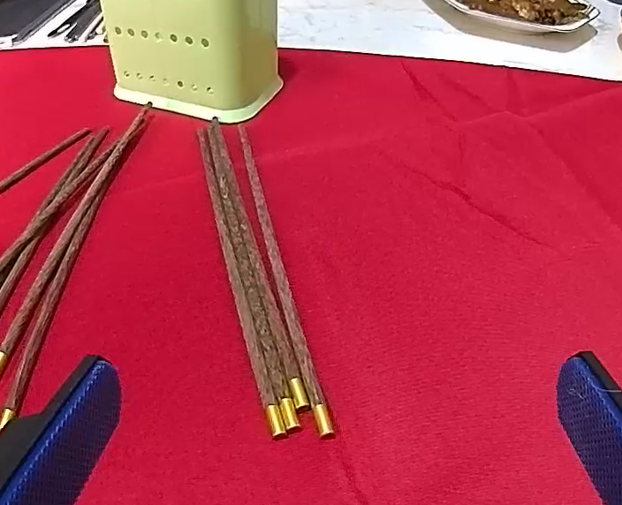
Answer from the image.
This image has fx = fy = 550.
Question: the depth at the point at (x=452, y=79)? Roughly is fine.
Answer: approximately 46 cm

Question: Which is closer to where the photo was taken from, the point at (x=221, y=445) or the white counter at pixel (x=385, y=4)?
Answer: the point at (x=221, y=445)

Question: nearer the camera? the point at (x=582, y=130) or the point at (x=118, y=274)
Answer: the point at (x=118, y=274)

